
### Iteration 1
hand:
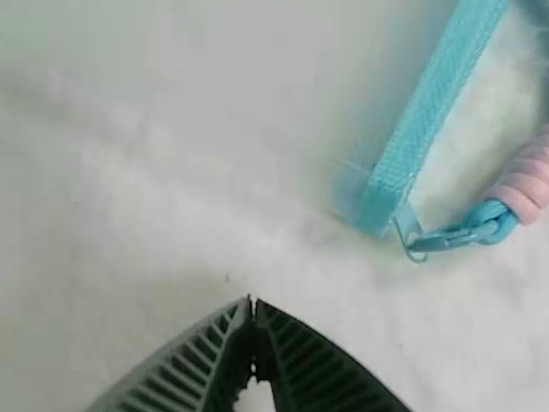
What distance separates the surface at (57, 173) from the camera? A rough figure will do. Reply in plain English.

Maybe 18 cm.


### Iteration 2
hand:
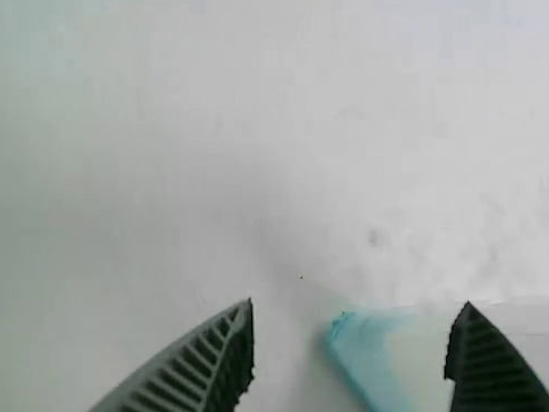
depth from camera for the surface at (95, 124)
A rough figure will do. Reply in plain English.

That's 27 cm.

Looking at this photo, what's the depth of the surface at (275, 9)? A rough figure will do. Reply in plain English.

Estimated at 27 cm.

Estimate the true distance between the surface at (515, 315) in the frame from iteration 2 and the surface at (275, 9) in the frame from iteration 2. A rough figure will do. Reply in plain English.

Close to 20 cm.

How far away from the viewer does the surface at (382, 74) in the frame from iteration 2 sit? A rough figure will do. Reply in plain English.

Approximately 27 cm.

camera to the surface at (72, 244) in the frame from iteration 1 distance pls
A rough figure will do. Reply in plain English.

Close to 18 cm.

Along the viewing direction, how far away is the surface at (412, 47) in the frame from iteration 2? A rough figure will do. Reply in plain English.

About 27 cm from the camera.

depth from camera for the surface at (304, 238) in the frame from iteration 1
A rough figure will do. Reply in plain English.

I'd estimate 17 cm.

